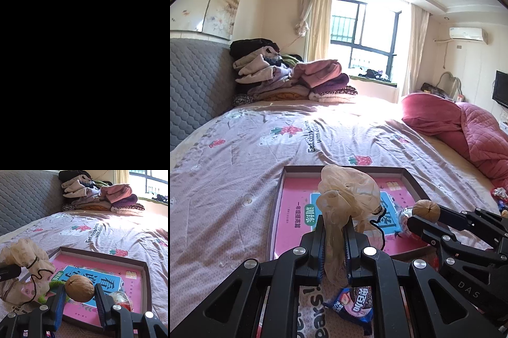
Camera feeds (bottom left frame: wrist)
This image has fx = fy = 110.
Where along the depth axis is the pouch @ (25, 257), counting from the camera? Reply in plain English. That's 12.6 centimeters.
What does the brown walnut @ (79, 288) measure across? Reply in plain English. About 3.2 centimeters.
